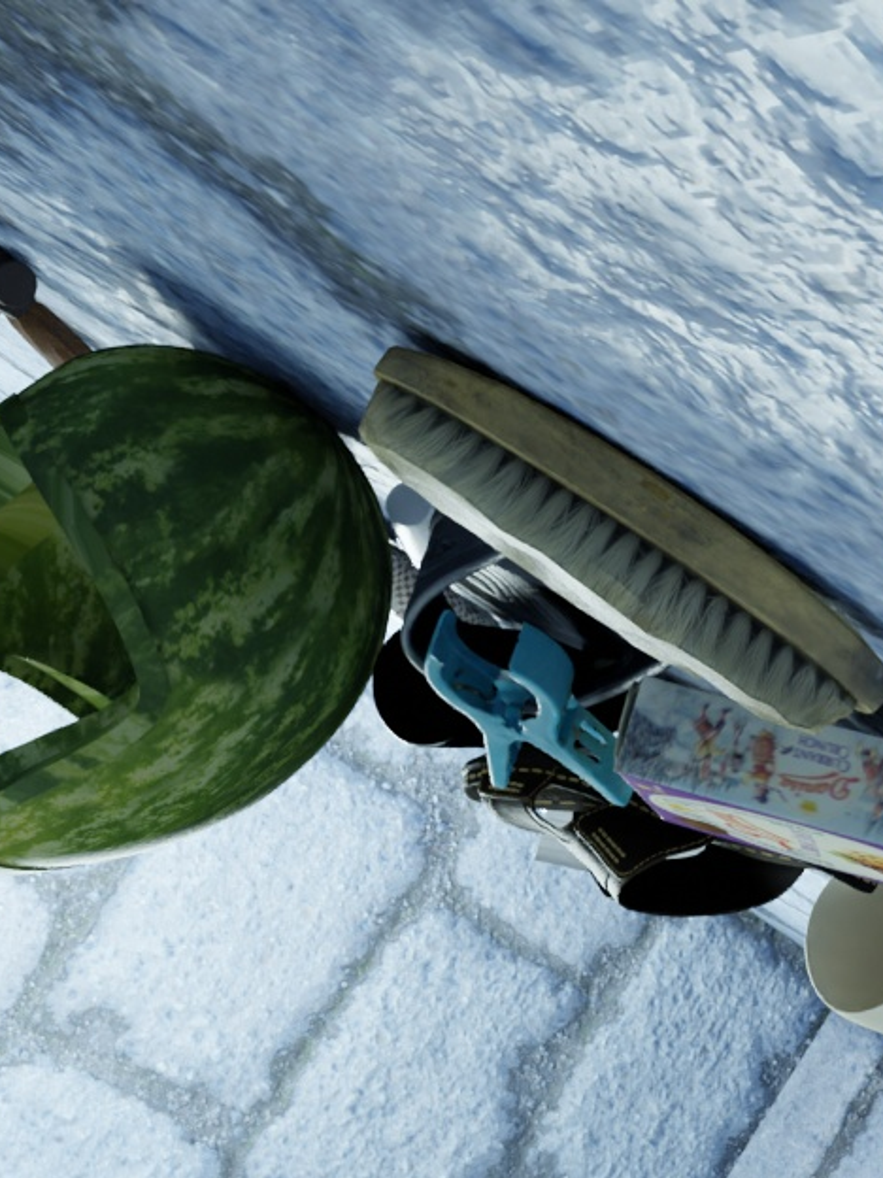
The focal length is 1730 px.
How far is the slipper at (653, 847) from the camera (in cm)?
94.4
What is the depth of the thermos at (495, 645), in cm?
91.0
